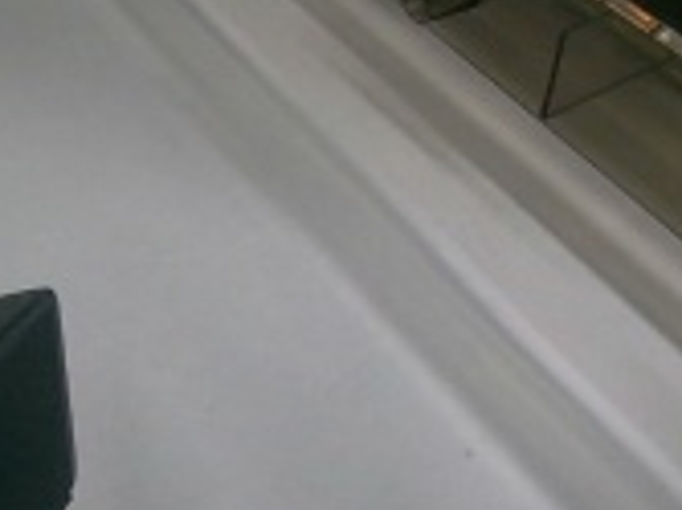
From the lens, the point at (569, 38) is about 13.8cm away.
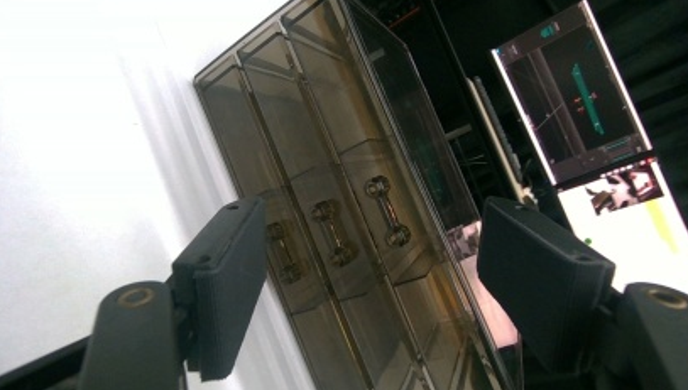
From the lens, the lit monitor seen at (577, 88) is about 146.1cm away.
